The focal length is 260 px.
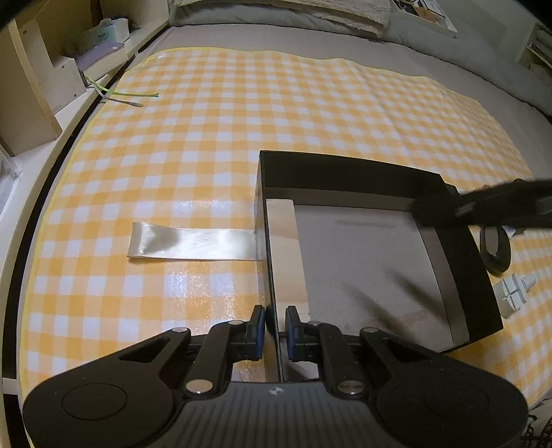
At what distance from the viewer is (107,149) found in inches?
10.45

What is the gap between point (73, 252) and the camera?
0.651 ft

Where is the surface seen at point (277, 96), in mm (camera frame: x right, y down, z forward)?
(2, -257, 371)

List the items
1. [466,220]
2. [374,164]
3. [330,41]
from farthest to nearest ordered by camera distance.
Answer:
[330,41], [374,164], [466,220]

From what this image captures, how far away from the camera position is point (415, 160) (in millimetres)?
339

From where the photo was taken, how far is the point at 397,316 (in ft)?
0.71

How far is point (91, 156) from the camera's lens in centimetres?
25.6

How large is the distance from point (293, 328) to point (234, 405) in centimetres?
6.0

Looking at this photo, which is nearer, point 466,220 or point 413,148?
point 466,220

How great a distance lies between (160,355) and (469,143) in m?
0.60

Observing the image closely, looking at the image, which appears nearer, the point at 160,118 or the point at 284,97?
the point at 160,118

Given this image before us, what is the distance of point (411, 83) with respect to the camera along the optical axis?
1.568 feet

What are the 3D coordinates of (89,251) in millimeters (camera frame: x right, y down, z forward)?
(-182, 0, 202)

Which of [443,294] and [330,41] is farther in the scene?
[330,41]

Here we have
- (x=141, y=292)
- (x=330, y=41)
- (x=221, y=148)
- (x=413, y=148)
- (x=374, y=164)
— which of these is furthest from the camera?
(x=330, y=41)

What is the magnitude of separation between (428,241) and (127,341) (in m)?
0.32

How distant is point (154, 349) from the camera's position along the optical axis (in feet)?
0.27

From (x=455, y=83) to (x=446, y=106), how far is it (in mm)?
315

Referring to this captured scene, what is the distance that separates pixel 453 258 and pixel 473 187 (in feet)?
0.71

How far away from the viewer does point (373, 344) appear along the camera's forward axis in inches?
3.20

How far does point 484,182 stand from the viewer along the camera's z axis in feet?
1.12

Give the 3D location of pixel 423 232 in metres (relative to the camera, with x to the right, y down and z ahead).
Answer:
(0.172, -0.022, 0.266)

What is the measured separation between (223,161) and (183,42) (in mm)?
498
